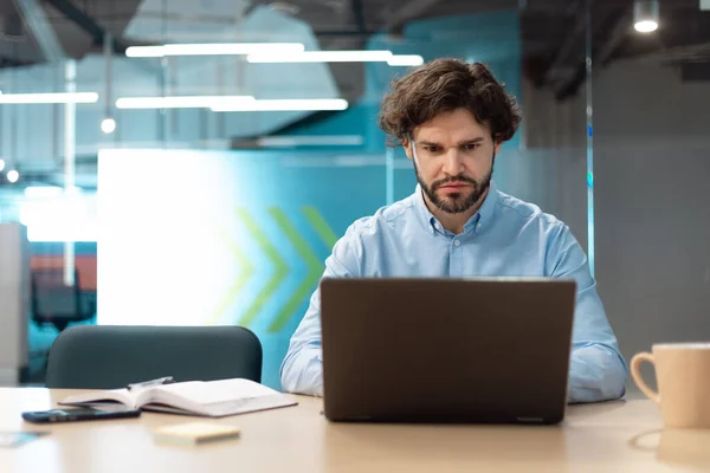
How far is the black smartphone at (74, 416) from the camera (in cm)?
152.3
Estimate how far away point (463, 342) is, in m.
1.35
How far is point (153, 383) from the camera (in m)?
1.72
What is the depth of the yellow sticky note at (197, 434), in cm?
132.7
